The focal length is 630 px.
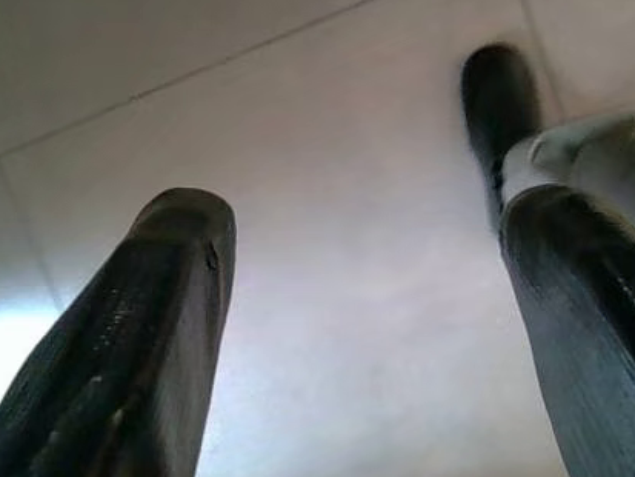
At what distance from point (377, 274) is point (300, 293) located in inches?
3.24

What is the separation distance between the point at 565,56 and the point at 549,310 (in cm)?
54.4

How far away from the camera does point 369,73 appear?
587 mm

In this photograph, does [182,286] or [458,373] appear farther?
[458,373]

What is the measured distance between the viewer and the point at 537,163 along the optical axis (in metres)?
0.330

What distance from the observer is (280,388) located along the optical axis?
0.688m

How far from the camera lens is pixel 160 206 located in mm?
89

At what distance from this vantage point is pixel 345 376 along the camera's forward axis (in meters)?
0.672

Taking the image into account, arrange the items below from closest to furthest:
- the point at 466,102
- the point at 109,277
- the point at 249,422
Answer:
the point at 109,277, the point at 466,102, the point at 249,422

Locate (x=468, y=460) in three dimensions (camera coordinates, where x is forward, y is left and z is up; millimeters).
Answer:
(676, -159, -233)

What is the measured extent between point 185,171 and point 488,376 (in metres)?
0.372

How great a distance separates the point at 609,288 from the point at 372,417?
2.094 ft

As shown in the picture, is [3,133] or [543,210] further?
[3,133]

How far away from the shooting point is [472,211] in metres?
0.605

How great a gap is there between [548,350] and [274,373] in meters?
0.615

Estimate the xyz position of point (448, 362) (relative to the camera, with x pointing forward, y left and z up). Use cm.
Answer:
(64.9, -13.4, -12.5)

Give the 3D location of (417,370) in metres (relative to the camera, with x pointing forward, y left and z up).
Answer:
(0.657, -0.103, -0.134)

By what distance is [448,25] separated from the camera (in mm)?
567

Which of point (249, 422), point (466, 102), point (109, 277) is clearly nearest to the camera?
point (109, 277)

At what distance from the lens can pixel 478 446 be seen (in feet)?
2.195

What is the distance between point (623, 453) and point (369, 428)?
0.643 meters

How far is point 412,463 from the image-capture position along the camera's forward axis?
688 millimetres

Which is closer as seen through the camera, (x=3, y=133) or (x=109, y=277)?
(x=109, y=277)
